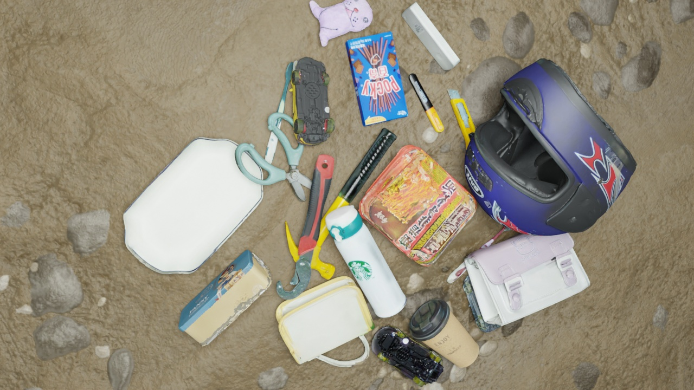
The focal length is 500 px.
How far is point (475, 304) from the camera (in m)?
0.977
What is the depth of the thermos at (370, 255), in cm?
90.3
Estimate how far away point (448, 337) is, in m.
0.917
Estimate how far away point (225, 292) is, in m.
0.850
